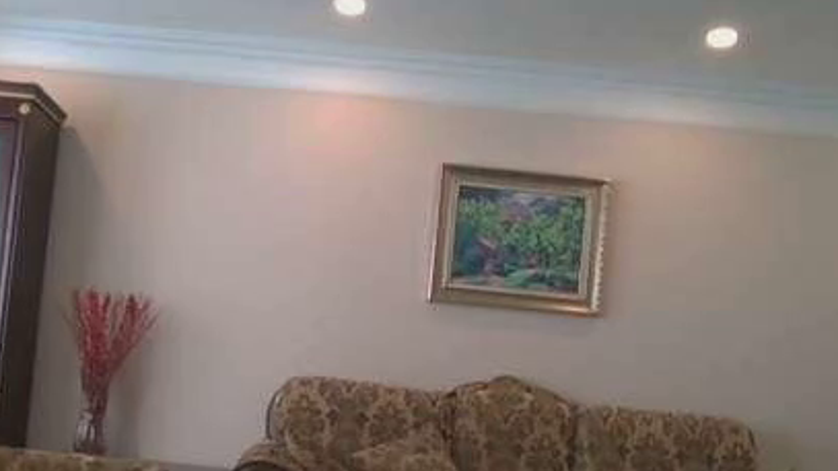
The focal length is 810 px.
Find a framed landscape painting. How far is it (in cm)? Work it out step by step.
Position in the image: (521, 239)
Opposite edges: (436, 232), (604, 248)
Apparent size = √((604 − 436)² + (248 − 232)²) = 169 px
Actual size ≈ 78.6 cm
Depth = focal length × actual size ÷ apparent size = 810 × 78.6 ÷ 169 = 376.7 cm
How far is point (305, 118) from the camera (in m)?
3.840
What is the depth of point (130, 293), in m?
3.784
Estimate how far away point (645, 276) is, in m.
3.790
